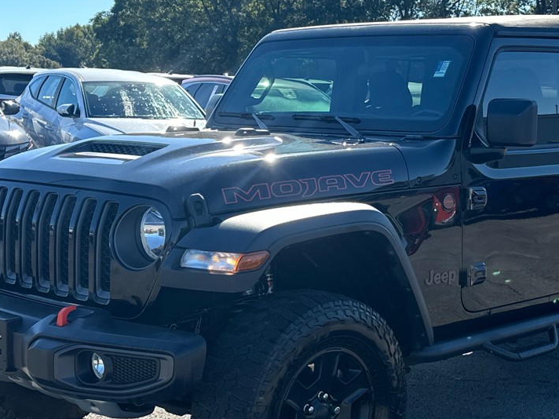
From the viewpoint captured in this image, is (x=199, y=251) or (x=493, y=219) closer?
(x=199, y=251)

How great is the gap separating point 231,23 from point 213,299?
4687 cm

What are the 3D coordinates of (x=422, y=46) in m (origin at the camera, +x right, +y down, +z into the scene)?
(0.67, -0.76, 4.37)

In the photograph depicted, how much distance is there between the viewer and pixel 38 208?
12.3 feet

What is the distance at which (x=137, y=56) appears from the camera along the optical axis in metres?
56.0

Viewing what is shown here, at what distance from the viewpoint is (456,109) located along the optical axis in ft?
13.5

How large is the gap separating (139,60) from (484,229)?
5349cm

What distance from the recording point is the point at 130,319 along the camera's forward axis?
346cm

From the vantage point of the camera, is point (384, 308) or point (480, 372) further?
point (480, 372)

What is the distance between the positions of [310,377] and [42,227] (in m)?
1.17

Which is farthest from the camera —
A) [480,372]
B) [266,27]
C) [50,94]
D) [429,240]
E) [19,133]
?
[266,27]

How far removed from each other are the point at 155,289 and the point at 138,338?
9.2 inches

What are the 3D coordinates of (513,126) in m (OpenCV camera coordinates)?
(0.98, -0.35, 3.93)

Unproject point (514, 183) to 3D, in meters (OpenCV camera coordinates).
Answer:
(1.07, -0.12, 4.22)

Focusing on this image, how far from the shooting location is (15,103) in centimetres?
1324

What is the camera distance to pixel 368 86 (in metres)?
4.48

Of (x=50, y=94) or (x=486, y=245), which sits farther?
(x=50, y=94)

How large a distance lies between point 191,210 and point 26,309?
773 millimetres

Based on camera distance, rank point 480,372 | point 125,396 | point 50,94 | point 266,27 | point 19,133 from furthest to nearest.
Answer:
point 266,27, point 50,94, point 19,133, point 480,372, point 125,396

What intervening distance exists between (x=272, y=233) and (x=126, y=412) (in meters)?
0.85

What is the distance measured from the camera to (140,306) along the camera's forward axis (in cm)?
341

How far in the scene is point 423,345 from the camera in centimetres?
396

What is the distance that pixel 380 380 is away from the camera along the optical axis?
3667mm
